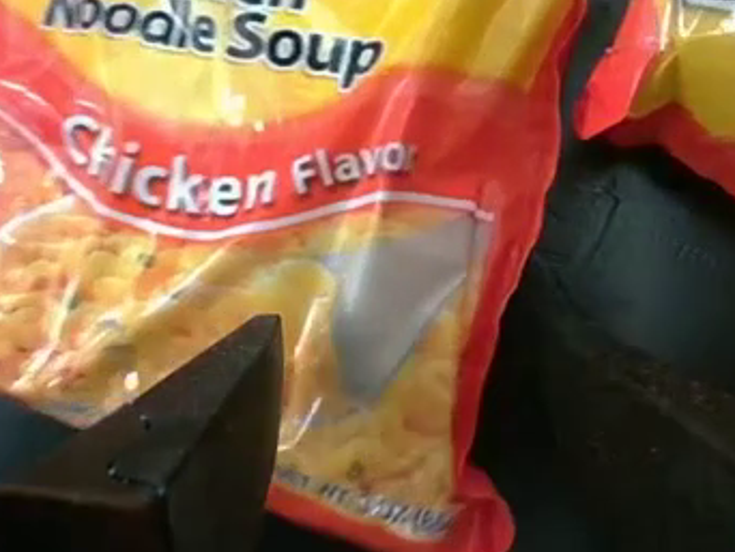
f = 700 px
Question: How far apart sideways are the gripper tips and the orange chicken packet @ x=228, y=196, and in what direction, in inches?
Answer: left: 1.2

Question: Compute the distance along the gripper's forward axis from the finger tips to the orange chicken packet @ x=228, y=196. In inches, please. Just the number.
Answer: 0.7

